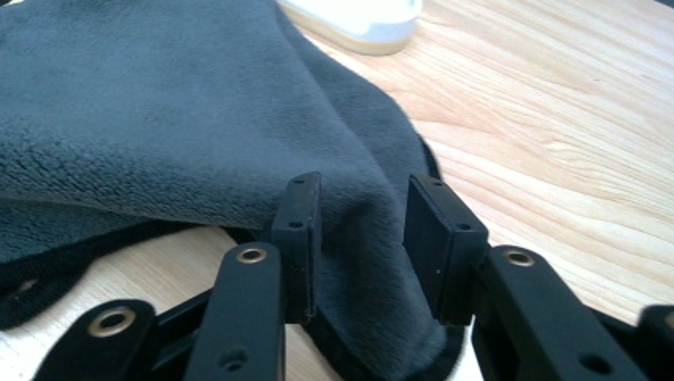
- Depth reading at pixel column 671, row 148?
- Maybe 23.2 centimeters.
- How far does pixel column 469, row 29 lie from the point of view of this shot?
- Maybe 27.4 centimeters.
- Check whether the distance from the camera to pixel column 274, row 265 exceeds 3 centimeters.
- yes
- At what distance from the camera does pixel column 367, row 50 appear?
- It's about 22.9 centimeters away.
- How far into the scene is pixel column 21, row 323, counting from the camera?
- That's 11.7 centimeters.
